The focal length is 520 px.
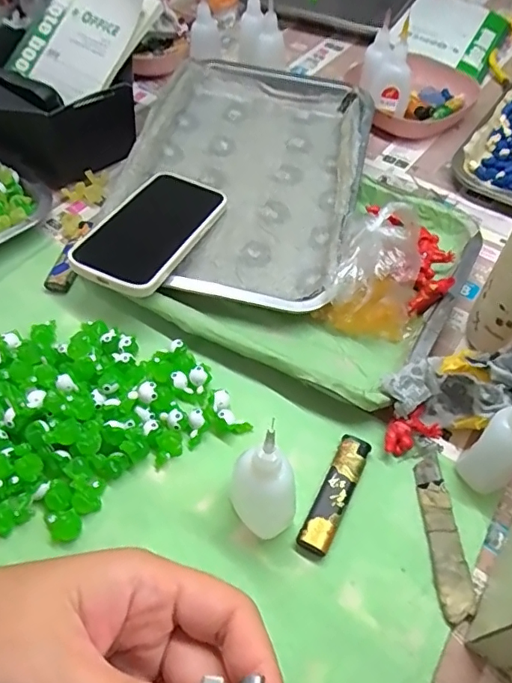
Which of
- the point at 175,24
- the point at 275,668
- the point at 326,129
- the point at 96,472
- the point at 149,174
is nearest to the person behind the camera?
the point at 275,668

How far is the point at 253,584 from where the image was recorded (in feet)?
0.978

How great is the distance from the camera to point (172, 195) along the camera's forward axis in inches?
18.39

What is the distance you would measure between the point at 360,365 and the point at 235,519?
0.147m

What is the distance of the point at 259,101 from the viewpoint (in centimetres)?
58.2

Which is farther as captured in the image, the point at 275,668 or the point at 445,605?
the point at 445,605

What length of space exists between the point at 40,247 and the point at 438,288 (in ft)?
1.152

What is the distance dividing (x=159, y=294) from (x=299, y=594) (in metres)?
0.230

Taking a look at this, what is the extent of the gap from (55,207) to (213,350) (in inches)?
9.98

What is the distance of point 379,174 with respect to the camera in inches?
21.91

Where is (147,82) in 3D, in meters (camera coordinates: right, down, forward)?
(-0.145, -0.346, 0.688)

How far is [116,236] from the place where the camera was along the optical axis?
0.420 metres

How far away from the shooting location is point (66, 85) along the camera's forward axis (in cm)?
58.3

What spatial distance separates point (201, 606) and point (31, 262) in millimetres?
383

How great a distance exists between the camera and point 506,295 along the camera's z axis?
1.163 feet

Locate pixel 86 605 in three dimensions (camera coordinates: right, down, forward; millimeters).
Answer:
(-55, 86, 168)

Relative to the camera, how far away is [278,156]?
524mm

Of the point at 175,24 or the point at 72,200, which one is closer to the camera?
the point at 72,200

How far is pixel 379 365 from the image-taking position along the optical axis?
0.390 m

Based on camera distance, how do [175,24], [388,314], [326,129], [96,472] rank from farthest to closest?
[175,24] → [326,129] → [388,314] → [96,472]

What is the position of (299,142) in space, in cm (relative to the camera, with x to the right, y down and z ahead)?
(4.5, -20.9, 54.3)

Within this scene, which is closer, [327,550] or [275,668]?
[275,668]

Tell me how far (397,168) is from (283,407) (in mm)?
337
